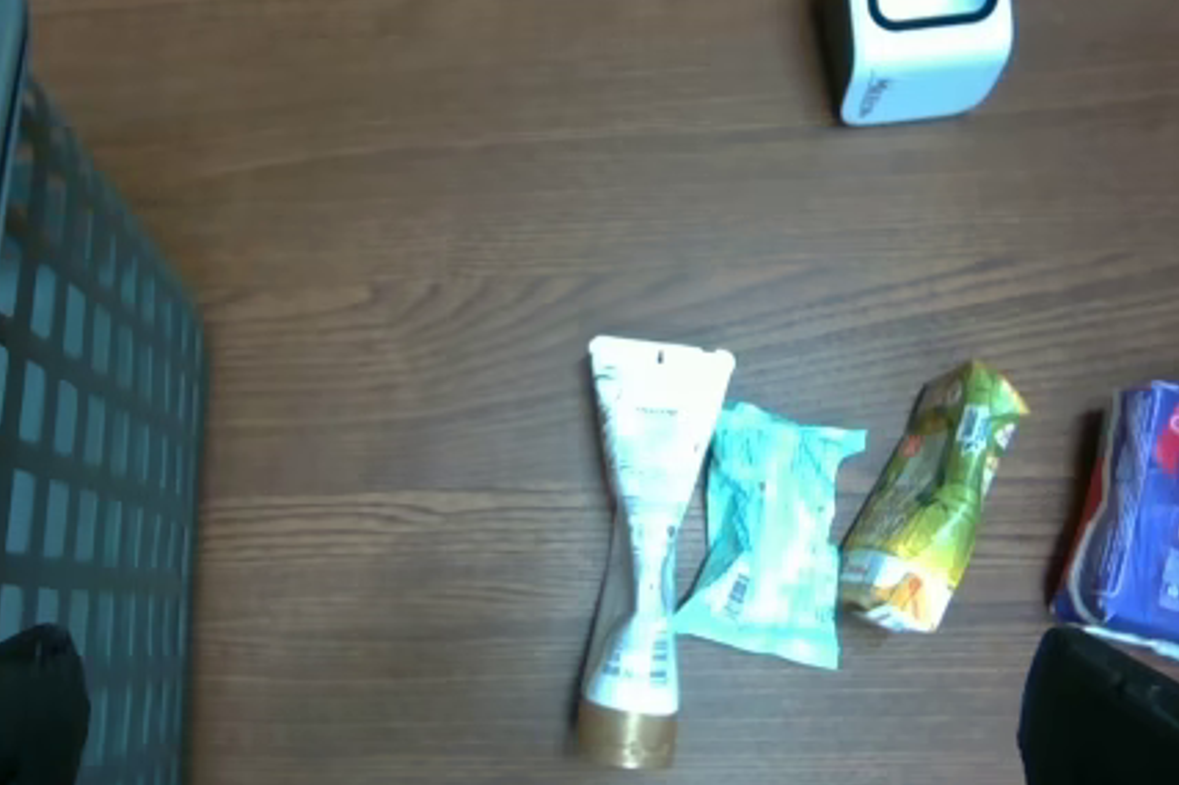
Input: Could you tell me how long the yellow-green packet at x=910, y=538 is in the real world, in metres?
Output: approximately 0.136 m
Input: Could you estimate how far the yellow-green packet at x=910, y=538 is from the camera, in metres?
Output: approximately 0.422 m
